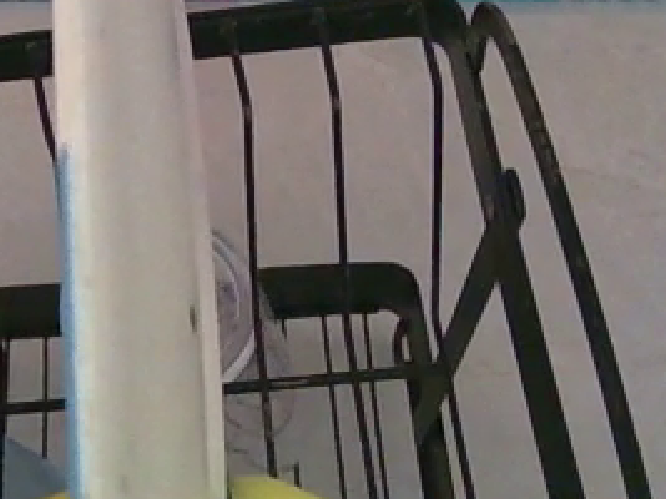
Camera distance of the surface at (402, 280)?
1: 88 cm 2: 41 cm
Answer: 2: 41 cm
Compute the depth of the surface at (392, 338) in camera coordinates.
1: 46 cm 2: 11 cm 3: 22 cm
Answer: 1: 46 cm
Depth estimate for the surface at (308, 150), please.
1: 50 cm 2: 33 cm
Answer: 1: 50 cm
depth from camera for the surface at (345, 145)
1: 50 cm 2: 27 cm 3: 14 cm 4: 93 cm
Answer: 1: 50 cm
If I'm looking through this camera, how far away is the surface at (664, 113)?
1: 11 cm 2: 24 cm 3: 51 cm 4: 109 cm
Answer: 3: 51 cm
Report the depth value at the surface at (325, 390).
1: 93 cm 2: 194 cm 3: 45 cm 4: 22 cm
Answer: 3: 45 cm
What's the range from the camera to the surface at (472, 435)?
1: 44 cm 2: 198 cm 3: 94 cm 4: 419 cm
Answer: 1: 44 cm
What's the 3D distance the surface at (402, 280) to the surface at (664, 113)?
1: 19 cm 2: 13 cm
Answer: 1: 19 cm
